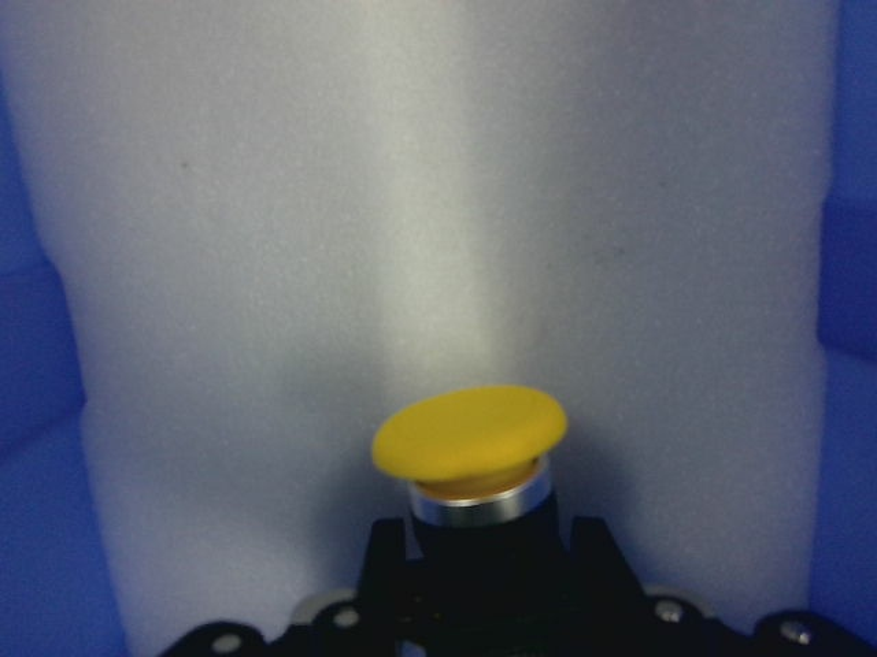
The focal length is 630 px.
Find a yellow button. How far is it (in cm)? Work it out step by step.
Location: (470, 441)
Edge pixels: (372, 456), (565, 428)
Apparent span = √((565 − 372)² + (456 − 428)²) = 195 px
Real span ≈ 4.0 cm
Distance = focal length × real span ÷ apparent span = 630 × 4.0 ÷ 195 = 12.9 cm
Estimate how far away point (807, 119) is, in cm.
13.7
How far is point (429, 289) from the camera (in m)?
0.144
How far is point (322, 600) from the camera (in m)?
0.129
